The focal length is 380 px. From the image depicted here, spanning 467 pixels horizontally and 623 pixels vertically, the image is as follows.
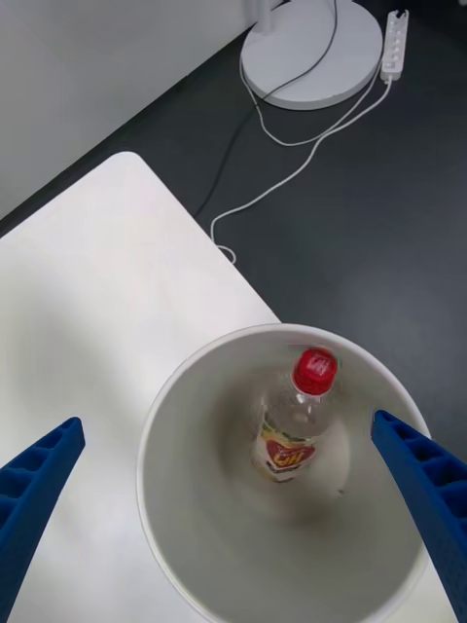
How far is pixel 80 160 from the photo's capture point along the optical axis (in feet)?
5.625

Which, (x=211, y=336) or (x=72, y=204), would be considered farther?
(x=72, y=204)

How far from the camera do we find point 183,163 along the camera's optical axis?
5.214ft

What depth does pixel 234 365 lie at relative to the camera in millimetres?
354

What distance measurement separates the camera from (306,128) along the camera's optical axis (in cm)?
153.9

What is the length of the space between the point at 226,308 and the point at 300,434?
0.834 feet

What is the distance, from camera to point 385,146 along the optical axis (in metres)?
1.447

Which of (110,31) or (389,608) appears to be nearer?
(389,608)

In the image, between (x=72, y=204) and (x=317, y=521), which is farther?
(x=72, y=204)

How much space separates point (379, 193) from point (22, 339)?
1.271 meters

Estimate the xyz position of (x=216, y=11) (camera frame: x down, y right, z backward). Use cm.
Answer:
(-127.5, -5.4, -158.8)

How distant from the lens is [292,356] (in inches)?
13.99

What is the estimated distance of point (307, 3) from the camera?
1701 millimetres

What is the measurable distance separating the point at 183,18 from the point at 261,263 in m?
1.057

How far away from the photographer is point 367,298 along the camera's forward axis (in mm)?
1271

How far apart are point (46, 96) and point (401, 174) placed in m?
1.333

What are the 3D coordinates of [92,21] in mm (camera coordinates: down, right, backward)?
(-1006, -469, -1299)
